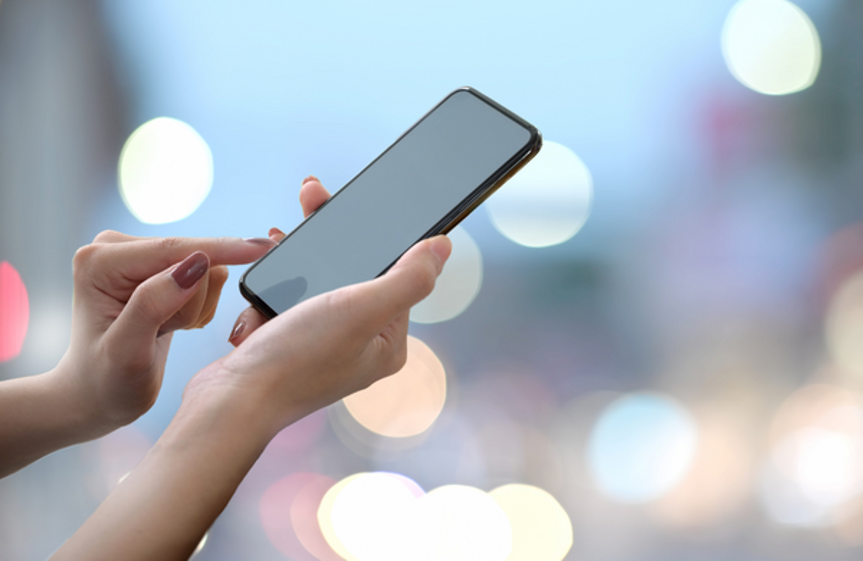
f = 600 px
> Quick one: depth of the smartphone? Reply in plain English.
I'd say 0.271m.
> Give the true size of the smartphone along its longest axis. Reply in plain English.
I'd say 0.145m.
